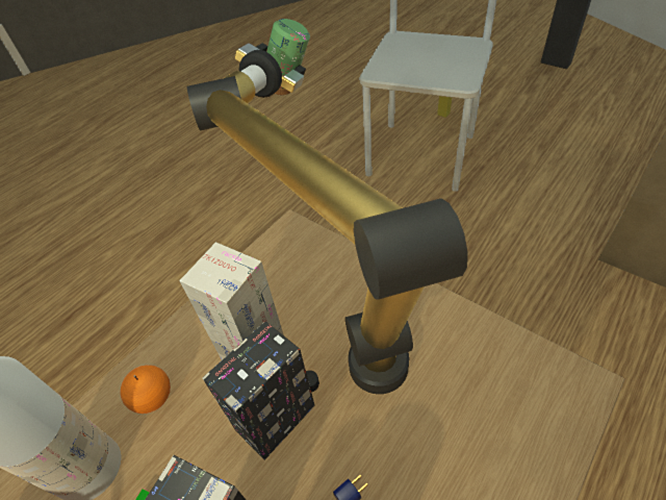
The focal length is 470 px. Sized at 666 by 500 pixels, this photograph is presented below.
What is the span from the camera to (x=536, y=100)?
2363 mm

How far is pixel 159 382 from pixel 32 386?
0.641 feet

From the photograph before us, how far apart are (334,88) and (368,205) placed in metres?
2.353

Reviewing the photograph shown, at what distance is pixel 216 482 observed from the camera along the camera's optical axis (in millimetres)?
421

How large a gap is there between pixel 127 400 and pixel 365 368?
13.17 inches

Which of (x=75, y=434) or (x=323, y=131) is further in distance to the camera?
(x=323, y=131)

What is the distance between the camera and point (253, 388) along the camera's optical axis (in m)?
0.524

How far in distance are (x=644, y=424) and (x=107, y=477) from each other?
1.356 metres

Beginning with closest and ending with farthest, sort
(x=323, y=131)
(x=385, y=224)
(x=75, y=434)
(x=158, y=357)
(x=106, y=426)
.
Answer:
(x=385, y=224)
(x=75, y=434)
(x=106, y=426)
(x=158, y=357)
(x=323, y=131)

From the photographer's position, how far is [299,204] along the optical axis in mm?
1996

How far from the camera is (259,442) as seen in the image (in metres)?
0.592

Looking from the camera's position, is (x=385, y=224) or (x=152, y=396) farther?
(x=152, y=396)

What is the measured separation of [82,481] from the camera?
1.907 feet

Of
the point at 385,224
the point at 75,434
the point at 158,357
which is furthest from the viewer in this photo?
the point at 158,357

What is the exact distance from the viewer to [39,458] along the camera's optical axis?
0.510m

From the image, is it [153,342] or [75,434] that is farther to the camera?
[153,342]

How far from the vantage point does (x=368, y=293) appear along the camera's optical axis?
0.478m

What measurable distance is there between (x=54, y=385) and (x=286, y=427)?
1.236m

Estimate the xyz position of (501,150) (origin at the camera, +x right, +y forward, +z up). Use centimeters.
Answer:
(76.0, 212.6, 45.0)

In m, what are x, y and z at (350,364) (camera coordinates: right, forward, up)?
(0.025, 0.680, -0.165)

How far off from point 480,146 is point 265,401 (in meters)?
1.891

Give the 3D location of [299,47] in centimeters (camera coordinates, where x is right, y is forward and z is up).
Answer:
(-6.0, 82.9, 35.7)

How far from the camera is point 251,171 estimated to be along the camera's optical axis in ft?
7.119
